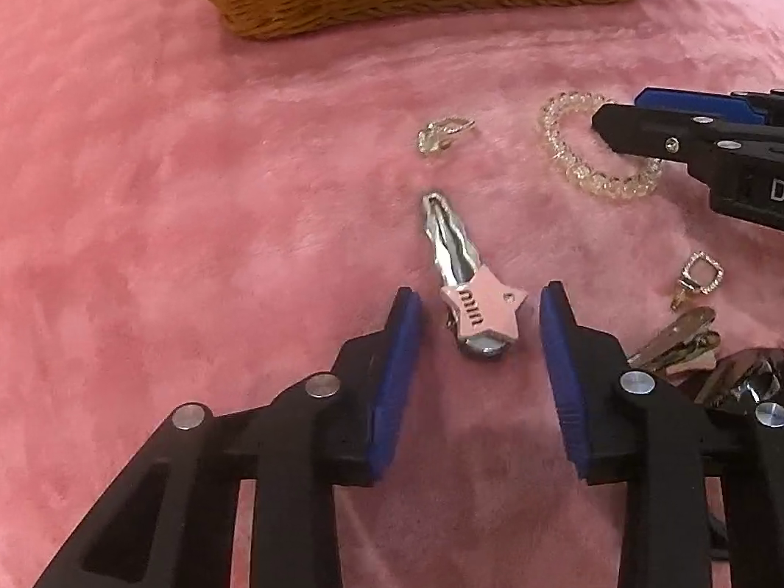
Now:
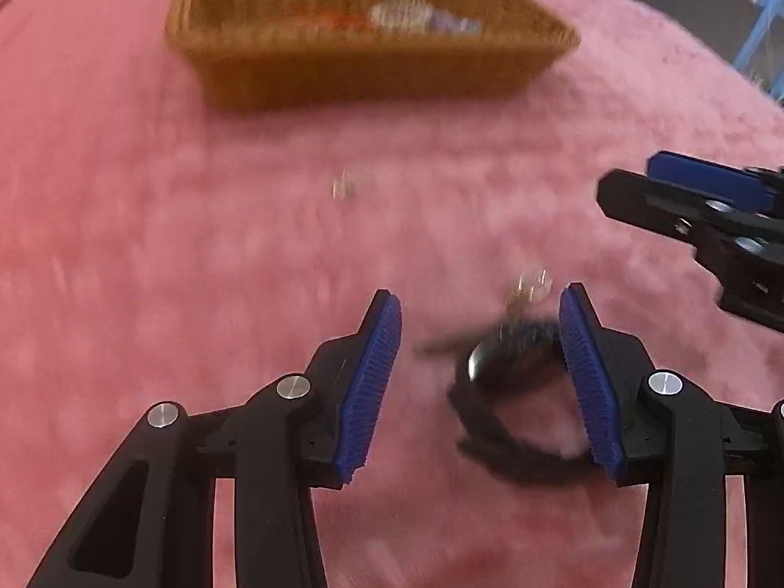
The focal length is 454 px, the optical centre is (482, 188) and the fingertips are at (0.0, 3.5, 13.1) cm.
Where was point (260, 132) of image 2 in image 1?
[301, 62]
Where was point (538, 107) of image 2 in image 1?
[655, 18]
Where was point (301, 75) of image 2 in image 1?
out of view
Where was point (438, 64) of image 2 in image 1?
out of view
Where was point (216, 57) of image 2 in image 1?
out of view
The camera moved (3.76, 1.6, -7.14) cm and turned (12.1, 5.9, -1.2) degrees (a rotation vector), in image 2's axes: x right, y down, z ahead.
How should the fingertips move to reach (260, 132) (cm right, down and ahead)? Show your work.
In image 1: (301, 62)
Lens distortion: too large to triangulate
Estimated depth: about 24.5 cm
Right of the camera: about -13.1 cm
Down from the camera: about -3.3 cm
Offset = (right, down, depth) - fingertips = (-13.1, -3.3, 24.5) - (0.0, 3.5, 13.1) = (-13.1, -6.8, 11.4) cm
Is that point where the fingertips would close? no
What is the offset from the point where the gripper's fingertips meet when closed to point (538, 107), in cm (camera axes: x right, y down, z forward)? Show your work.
In image 1: (655, 18)
Lens distortion: too large to triangulate
Estimated depth: about 35.4 cm
Right of the camera: about 4.5 cm
Down from the camera: about -6.4 cm
Offset = (right, down, depth) - fingertips = (4.5, -6.4, 35.4) - (0.0, 3.5, 13.1) = (4.5, -9.9, 22.3) cm
Is that point where the fingertips would close? no
